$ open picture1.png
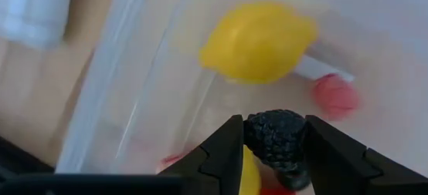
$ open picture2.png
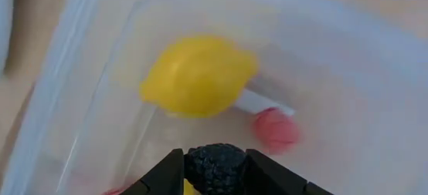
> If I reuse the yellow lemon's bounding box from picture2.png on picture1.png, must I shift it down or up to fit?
up
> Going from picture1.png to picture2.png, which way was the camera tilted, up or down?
up
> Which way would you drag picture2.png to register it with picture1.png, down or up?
up
